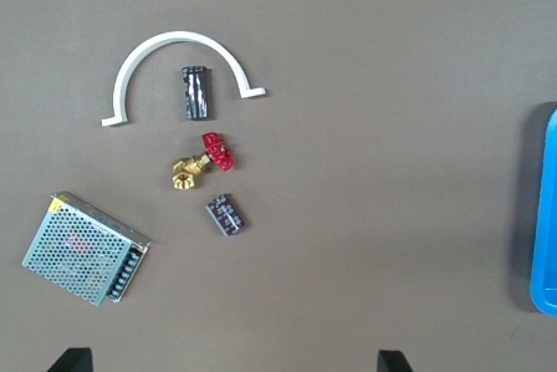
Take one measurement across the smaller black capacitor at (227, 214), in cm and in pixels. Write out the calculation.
Physical span ~ 5.0 cm
Endpoints: (215, 197), (238, 231)
Span in the image = sqrt((238 - 215)**2 + (231 - 197)**2) = 41 px
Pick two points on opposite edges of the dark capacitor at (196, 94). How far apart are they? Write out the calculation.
Physical span ~ 6.4 cm
Endpoints: (195, 66), (198, 120)
Span in the image = sqrt((198 - 195)**2 + (120 - 66)**2) = 54 px
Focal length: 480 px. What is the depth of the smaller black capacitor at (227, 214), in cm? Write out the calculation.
Depth = focal length * physical span / span in the image = 480 * 5.0 / 41 = 58.5 cm
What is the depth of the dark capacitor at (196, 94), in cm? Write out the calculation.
Depth = focal length * physical span / span in the image = 480 * 6.4 / 54 = 56.9 cm
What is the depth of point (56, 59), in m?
0.594
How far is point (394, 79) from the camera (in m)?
0.581
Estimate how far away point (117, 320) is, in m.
0.645
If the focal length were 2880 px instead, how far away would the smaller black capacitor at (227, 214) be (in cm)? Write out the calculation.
Depth = focal length * physical span / span in the image = 2880 * 5.0 / 41 = 351.2 cm
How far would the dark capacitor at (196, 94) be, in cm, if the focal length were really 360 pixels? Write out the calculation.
Depth = focal length * physical span / span in the image = 360 * 6.4 / 54 = 42.7 cm
